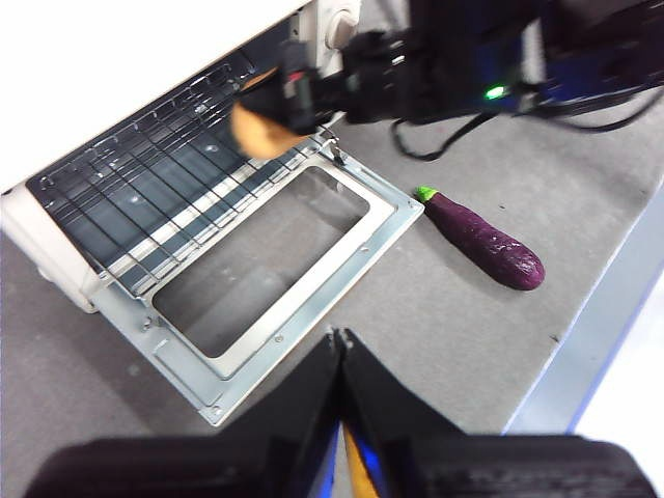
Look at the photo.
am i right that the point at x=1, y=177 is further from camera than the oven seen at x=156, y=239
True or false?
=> false
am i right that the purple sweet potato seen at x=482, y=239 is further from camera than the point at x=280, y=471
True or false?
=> true
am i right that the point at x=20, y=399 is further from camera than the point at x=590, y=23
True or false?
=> true
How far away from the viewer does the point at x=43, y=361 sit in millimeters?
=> 429 millimeters
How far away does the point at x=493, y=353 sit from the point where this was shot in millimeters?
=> 462 millimeters
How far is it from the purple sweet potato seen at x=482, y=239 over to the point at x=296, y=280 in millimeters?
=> 199 millimeters
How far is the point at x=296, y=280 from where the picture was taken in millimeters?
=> 489 millimeters
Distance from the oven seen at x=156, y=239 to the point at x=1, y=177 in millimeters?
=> 176 millimeters
